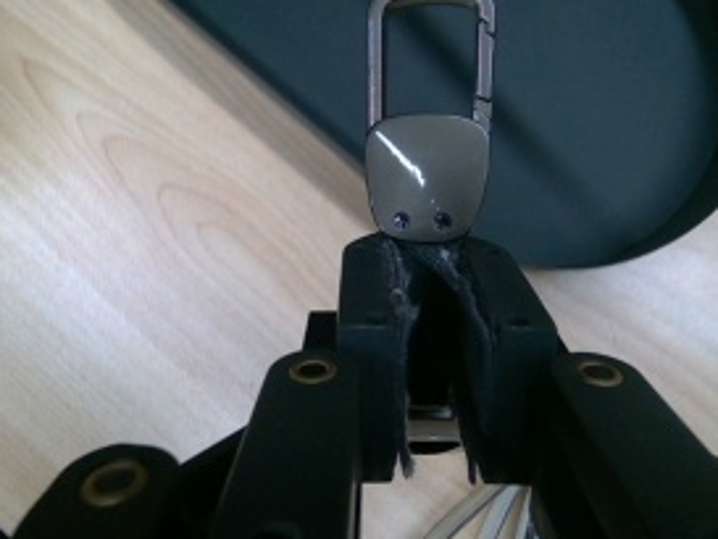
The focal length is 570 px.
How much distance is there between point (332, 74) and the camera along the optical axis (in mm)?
227

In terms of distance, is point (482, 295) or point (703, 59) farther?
point (703, 59)

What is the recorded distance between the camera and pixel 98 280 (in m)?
0.226

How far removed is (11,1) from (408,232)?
226 millimetres

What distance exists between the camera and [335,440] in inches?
2.42

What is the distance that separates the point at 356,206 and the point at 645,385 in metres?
0.165

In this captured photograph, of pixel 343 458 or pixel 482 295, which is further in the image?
pixel 482 295

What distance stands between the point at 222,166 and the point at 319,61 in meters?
0.057

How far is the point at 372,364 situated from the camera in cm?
7.8

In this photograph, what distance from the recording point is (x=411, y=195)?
0.090 m

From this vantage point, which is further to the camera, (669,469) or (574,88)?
(574,88)

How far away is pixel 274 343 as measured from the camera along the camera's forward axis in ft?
0.735

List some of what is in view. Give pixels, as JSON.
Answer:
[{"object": "metal key-ring clip", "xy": [427, 145]}]

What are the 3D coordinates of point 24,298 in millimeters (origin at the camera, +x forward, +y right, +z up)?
(226, -130, -11)

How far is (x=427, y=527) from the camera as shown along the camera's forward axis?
0.221 metres

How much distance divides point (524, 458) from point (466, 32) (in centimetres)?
19.0

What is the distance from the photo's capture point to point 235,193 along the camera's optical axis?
227mm

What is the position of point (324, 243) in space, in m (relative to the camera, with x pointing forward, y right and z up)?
(0.225, -0.013, 0.010)
